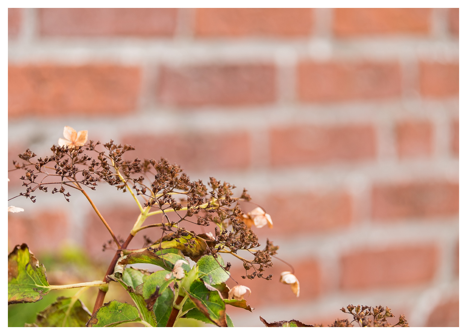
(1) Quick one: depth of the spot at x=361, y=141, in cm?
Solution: It's roughly 113.0 cm from the lens.
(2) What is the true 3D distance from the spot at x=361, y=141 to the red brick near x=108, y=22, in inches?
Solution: Looks like 19.7 in.
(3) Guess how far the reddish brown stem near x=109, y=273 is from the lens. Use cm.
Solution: Maybe 33.8 cm.
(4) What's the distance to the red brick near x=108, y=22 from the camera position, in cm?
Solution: Maybe 94.8 cm.
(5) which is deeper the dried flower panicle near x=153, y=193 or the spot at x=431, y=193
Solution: The spot at x=431, y=193 sits farther back.
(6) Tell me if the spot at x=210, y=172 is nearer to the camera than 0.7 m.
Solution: no
